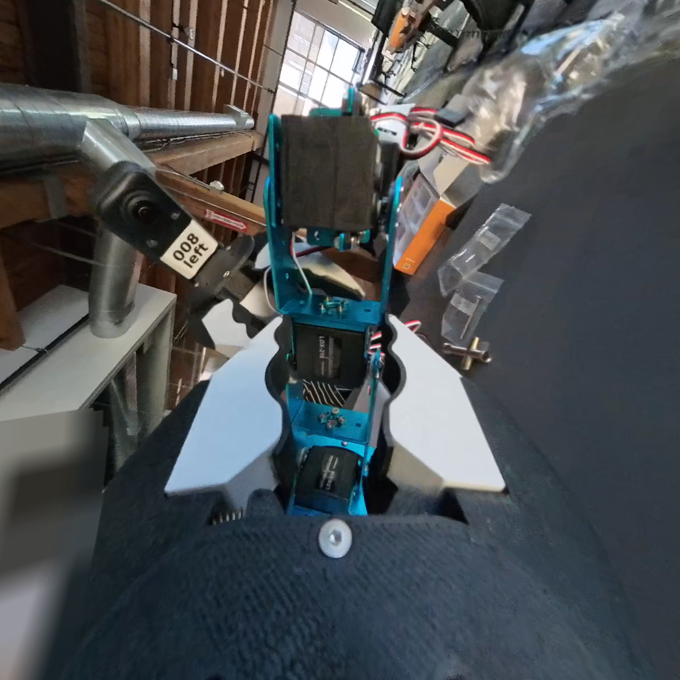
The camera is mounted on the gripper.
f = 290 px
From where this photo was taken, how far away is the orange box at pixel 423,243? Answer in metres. 1.068 metres, roughly.
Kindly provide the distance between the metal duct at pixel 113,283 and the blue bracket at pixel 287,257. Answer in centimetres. The distance is about 326.5 centimetres.
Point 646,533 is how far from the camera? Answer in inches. Estimated at 4.2 inches.
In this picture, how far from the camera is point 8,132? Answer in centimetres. Estimated at 150.7 centimetres.
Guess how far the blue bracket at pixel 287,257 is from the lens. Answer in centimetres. Around 13.1 centimetres.
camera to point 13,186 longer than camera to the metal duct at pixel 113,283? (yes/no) no
